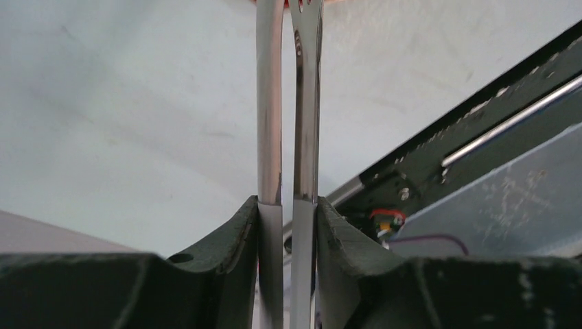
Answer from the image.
(1) Report the depth difference of the surface at column 418, row 93 with respect to the surface at column 456, row 20. Use m.
Solution: Approximately 0.047 meters.
(2) How distant is the surface at column 311, row 275 from the surface at column 433, row 227, in m?
Solution: Approximately 0.411 meters.
(3) distance from the surface at column 128, row 126 to the surface at column 440, row 148, in m?
Solution: Approximately 0.334 meters.
(4) depth from camera for the surface at column 128, row 126
Use m.
Solution: Approximately 0.274 meters.
